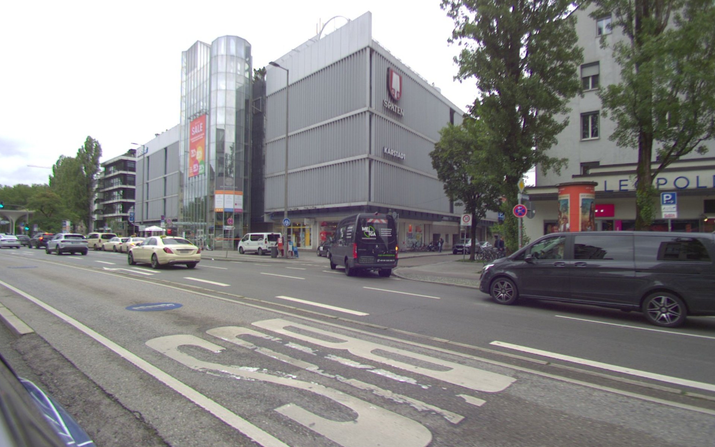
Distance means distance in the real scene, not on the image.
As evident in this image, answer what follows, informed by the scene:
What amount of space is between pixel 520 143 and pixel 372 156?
646 inches

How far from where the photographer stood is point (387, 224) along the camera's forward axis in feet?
50.2

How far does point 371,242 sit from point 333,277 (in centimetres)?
282

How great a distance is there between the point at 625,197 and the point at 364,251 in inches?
609

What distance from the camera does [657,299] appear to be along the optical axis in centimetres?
751

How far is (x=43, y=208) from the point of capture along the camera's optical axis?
67725 mm

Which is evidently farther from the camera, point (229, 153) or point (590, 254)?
point (229, 153)

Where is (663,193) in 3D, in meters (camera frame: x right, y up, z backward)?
(10.81, 1.04, -13.44)

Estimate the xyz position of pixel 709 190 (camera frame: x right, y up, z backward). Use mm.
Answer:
(17406, 1579, -18813)

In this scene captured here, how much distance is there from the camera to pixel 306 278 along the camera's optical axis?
1573 cm

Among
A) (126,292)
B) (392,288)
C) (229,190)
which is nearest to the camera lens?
(126,292)

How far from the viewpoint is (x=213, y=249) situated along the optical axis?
45761 millimetres

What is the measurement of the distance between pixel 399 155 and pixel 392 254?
883 inches

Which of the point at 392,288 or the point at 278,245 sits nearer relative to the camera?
the point at 392,288

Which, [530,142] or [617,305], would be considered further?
[530,142]

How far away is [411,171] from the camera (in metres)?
38.6

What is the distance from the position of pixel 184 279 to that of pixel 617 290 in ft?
44.7

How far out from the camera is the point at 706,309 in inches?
278

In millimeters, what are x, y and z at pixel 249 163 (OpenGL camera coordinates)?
(-12469, 6693, -43155)

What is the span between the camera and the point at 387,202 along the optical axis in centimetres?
3464

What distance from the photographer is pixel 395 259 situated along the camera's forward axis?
15284 millimetres

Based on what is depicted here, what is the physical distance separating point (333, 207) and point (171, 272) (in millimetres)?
18808

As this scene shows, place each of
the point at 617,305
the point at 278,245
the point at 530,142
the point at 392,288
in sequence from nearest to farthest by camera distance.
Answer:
the point at 617,305 → the point at 392,288 → the point at 530,142 → the point at 278,245
